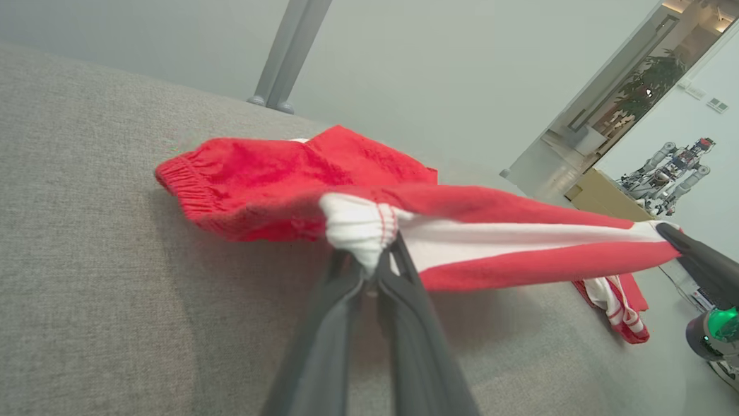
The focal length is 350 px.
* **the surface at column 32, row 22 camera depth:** 441 mm
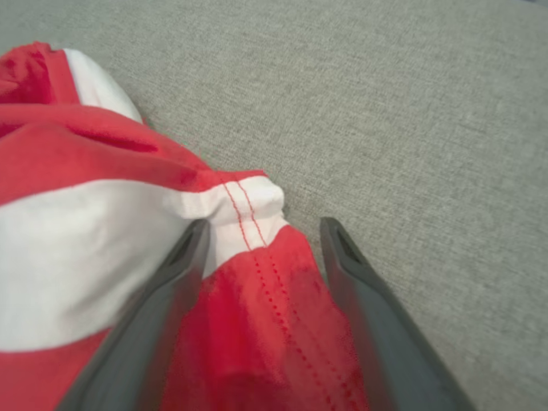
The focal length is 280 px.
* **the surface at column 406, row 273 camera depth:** 100 mm
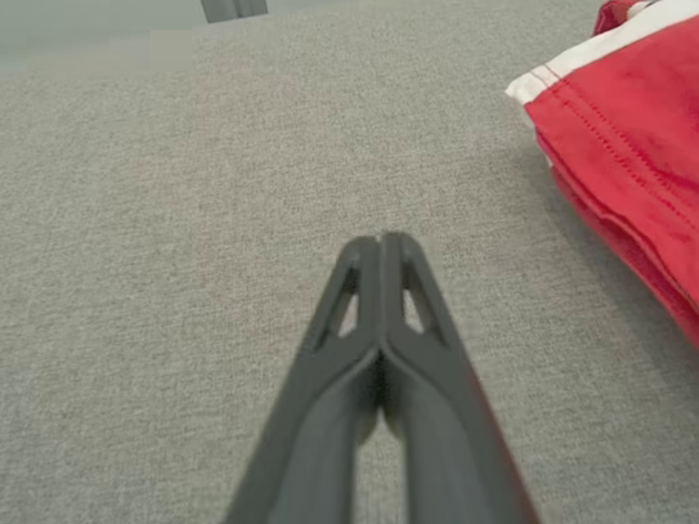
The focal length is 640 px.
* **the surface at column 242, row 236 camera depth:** 244 mm
